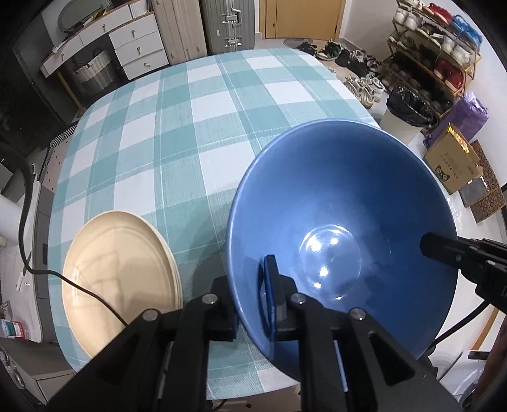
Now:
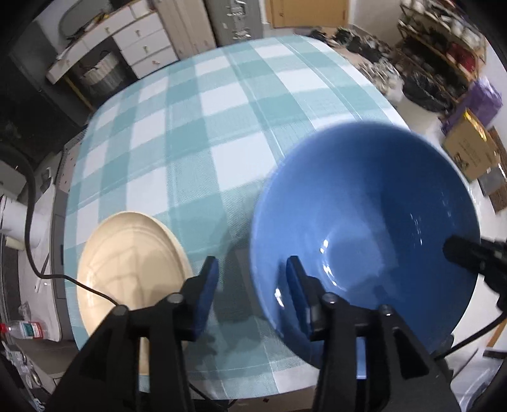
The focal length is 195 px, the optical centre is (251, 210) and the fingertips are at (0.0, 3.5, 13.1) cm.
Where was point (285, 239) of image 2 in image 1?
[265, 238]
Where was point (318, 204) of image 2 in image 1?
[297, 205]
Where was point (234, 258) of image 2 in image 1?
[219, 260]
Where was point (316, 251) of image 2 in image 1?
[296, 253]
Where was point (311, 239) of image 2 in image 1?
[292, 241]
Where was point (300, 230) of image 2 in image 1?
[280, 231]
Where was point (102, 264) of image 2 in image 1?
[88, 264]
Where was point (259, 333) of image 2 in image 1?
[243, 332]
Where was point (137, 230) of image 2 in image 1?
[124, 229]
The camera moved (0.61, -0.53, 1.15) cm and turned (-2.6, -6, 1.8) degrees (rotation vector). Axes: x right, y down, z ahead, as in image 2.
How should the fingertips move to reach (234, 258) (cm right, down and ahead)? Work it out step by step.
Same point in image 1: (219, 260)
Lens distortion: small
Corrected for the turn = (219, 260) rotated by (2.6, 6, -1.8) degrees = (241, 251)
Parallax in x = 241 - 234 = 7 px, too small to triangulate
Depth ≈ 20.7 cm
Right of the camera = (x - centre x) · depth / focal length = (234 - 251) · 20.7 / 195 = -1.8 cm
Down from the camera = (y - centre y) · depth / focal length = (258 - 210) · 20.7 / 195 = 5.1 cm
Offset = (right, down, depth) - fingertips = (-1.8, 5.1, 20.7) - (0.0, 3.5, 13.1) = (-1.8, 1.6, 7.6) cm
Between the fingers? no
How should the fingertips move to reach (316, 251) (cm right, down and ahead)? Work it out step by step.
Same point in image 1: (296, 253)
Lens distortion: small
Corrected for the turn = (296, 253) rotated by (2.6, 6, -1.8) degrees = (319, 243)
Parallax in y = 243 - 251 = -8 px, too small to triangulate
Depth ≈ 15.9 cm
Right of the camera ≈ 5.6 cm
Down from the camera ≈ 3.6 cm
Offset = (right, down, depth) - fingertips = (5.6, 3.6, 15.9) - (0.0, 3.5, 13.1) = (5.6, 0.1, 2.8) cm
Between the fingers? no
